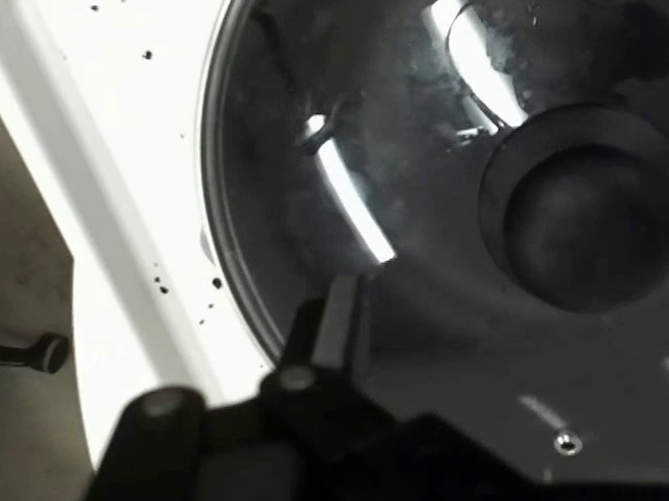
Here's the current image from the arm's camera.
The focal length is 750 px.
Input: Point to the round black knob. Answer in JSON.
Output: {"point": [596, 229]}
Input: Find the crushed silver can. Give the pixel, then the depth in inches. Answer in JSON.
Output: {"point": null, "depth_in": null}
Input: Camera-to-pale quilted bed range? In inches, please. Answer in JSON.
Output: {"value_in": null}
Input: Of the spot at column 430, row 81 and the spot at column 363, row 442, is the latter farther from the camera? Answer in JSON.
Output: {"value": false}
